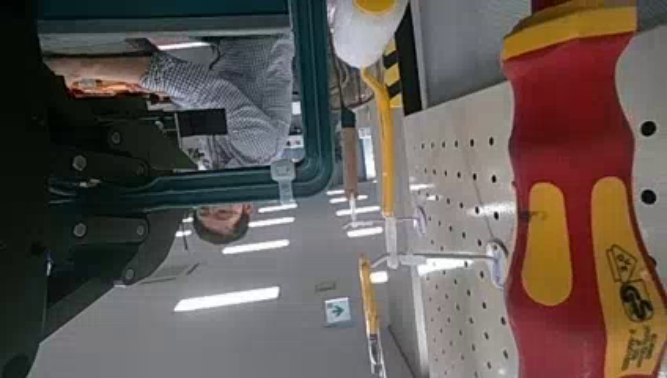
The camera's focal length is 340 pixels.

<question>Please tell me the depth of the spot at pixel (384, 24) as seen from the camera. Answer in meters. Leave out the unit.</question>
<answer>0.202</answer>
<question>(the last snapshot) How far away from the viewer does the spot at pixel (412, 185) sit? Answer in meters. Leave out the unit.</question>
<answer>0.454</answer>
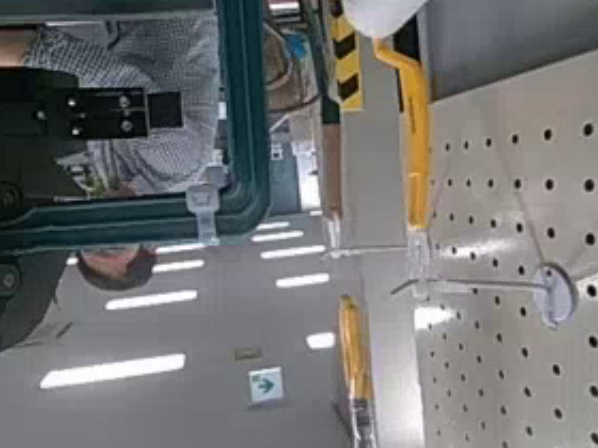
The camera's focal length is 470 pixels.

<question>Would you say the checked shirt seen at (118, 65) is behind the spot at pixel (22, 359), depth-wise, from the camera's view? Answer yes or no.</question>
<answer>No.</answer>
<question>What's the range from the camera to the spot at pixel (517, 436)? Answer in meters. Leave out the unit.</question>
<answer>0.344</answer>
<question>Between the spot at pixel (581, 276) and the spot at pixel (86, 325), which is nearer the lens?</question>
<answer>spot at pixel (581, 276)</answer>
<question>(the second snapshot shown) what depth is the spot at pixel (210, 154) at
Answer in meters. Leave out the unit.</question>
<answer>1.157</answer>
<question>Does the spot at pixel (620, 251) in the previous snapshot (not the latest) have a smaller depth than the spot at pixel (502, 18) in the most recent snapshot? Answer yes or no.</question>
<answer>Yes.</answer>
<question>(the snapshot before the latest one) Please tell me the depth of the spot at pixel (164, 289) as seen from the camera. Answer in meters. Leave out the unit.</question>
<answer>4.052</answer>
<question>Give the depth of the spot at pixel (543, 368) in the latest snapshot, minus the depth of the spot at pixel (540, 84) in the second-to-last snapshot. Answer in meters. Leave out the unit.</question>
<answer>0.235</answer>
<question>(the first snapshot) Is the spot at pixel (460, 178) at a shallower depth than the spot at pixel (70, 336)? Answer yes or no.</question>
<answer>Yes.</answer>
